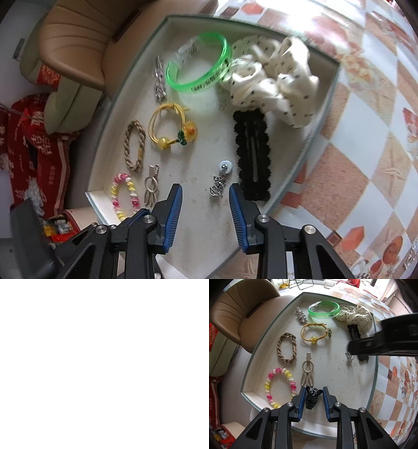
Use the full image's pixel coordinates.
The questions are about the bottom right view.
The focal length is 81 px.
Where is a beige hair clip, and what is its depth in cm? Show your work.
Position in the image: (307, 370)
Endpoints: (307, 385), (307, 352)
Apparent size = 385 - 352 = 33 px
True size ≈ 5.4 cm
Distance from the camera = focal length * true size / apparent size = 81 * 5.4 / 33 = 13.3 cm
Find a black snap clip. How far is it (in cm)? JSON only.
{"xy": [354, 331], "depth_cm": 14.3}
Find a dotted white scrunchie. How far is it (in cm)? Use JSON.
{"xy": [356, 316], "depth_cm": 12.3}
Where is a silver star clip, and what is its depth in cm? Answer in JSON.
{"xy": [301, 316], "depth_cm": 15.6}
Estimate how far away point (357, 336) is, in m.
0.14
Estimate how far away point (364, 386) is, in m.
0.13
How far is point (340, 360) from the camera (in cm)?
14.0
